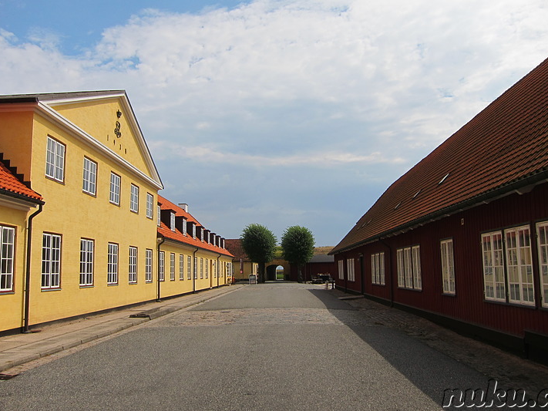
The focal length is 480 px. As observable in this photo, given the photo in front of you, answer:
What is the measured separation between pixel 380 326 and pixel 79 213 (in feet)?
32.0

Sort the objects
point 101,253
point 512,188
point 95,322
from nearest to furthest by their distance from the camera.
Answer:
point 512,188 < point 95,322 < point 101,253

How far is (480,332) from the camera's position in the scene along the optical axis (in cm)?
1036

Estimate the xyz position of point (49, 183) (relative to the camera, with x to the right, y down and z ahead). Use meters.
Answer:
(-6.20, -0.60, 13.37)

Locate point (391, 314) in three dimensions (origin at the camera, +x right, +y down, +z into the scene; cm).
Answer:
(391, 366, 1620)

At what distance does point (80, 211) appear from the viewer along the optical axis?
15352 mm

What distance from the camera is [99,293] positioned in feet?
55.1

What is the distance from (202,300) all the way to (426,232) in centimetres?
1431

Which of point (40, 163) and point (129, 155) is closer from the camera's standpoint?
point (40, 163)

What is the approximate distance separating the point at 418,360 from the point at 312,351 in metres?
1.97

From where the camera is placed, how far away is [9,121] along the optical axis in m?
12.5

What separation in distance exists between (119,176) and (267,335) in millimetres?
10713

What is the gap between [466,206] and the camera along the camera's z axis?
10.3 m

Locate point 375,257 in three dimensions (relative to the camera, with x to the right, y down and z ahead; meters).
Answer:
(4.67, 2.41, 22.25)

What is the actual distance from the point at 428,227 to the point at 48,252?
1084cm

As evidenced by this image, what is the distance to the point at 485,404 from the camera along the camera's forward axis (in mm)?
5607

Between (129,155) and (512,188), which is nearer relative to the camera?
(512,188)

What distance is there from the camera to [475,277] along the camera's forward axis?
1085cm

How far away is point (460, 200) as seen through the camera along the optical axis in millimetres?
10776

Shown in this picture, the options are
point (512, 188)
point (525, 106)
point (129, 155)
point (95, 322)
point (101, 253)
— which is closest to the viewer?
point (512, 188)

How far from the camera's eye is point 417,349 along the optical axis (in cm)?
936

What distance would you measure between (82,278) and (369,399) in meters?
12.2

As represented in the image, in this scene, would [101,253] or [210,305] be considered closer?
[101,253]
